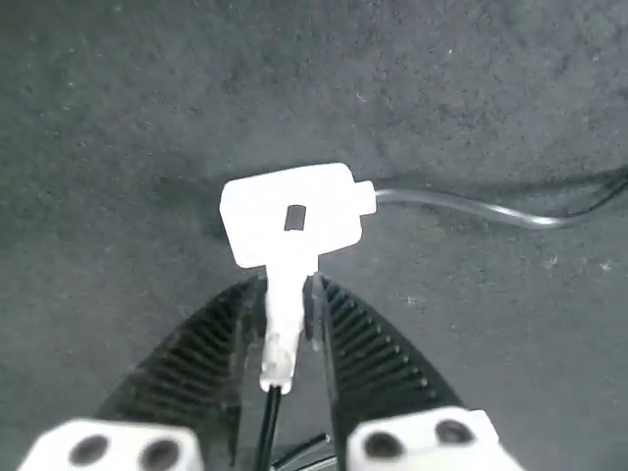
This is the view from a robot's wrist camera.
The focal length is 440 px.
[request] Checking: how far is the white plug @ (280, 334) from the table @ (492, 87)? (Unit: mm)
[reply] 126 mm.
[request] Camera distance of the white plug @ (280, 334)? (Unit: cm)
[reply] 12.6 cm.
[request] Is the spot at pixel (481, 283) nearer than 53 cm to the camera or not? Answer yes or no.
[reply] Yes.
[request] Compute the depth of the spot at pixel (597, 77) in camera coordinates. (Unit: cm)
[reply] 17.9 cm.
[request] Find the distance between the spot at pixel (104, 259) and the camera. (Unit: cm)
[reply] 18.6 cm.
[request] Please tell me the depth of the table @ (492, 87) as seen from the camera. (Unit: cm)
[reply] 17.4 cm.
